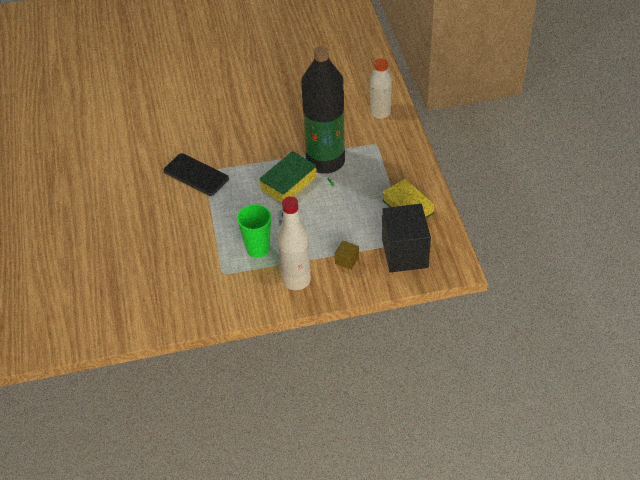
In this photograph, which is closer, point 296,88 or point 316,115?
point 316,115

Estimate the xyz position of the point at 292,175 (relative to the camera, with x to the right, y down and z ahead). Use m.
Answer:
(-0.060, -0.140, 2.249)

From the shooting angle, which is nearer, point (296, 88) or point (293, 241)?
point (293, 241)

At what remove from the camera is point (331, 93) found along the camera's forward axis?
212.7cm

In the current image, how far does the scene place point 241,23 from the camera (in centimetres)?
265.6

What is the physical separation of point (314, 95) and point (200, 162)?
34.5 centimetres

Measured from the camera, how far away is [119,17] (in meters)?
2.69

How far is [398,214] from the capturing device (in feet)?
6.84

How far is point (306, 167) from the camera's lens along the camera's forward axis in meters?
2.26

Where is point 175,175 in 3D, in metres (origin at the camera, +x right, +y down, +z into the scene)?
(-0.321, -0.143, 2.301)

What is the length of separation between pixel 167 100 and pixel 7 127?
0.38 metres

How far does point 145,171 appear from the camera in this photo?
2.32 metres

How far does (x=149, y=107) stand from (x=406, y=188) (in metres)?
0.67

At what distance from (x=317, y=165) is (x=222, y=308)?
0.42 metres

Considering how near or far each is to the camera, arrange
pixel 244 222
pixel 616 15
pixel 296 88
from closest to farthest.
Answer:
pixel 244 222 → pixel 296 88 → pixel 616 15

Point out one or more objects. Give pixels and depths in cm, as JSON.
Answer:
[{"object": "bottle", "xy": [380, 90], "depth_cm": 234.5}, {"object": "block", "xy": [346, 255], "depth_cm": 209.9}]

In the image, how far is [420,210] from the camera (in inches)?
82.33

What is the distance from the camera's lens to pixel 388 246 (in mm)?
2077
